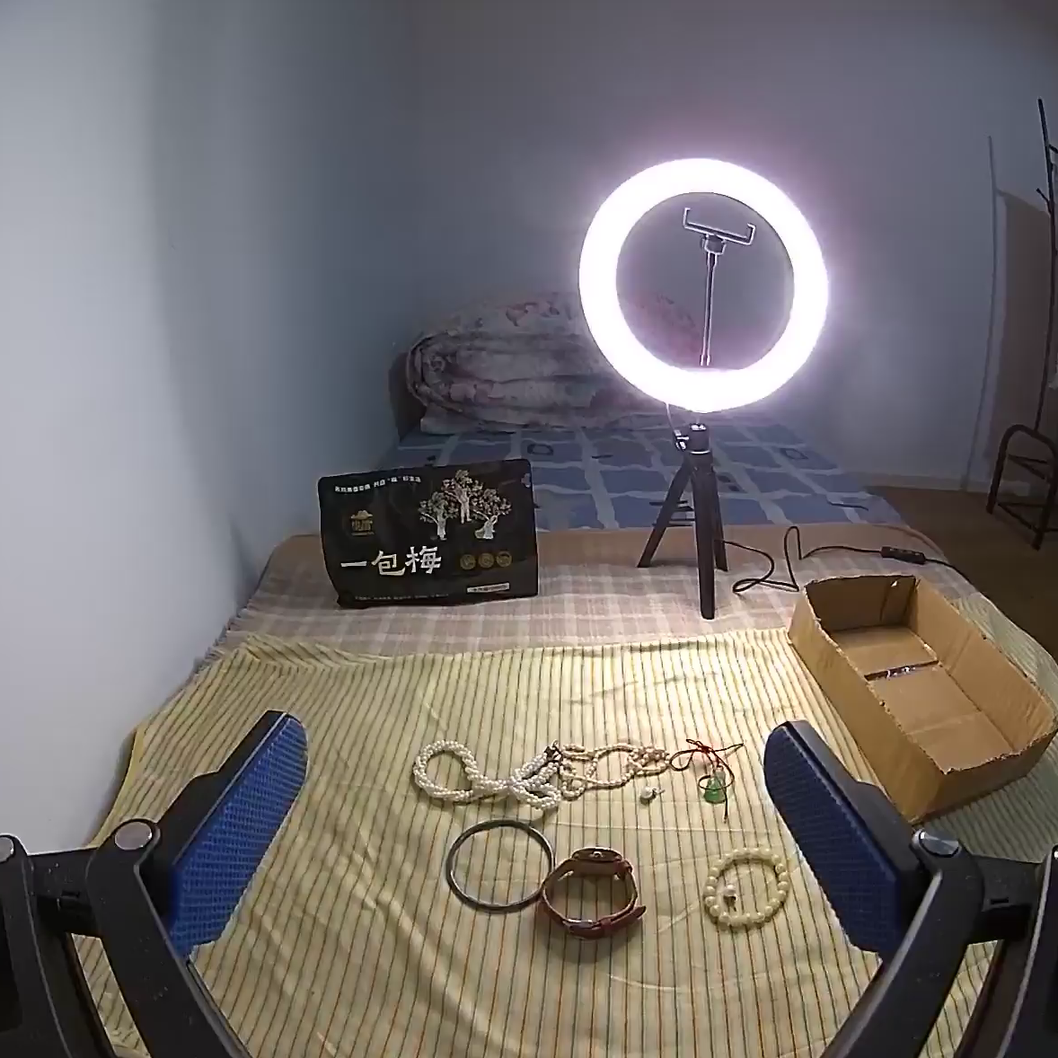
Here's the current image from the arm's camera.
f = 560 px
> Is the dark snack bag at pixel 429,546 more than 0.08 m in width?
yes
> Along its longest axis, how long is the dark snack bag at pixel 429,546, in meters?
0.239 m
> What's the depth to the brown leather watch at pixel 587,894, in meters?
0.304 m
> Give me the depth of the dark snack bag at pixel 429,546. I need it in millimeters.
598 mm
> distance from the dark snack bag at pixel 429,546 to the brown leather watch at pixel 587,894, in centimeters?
39.9 cm
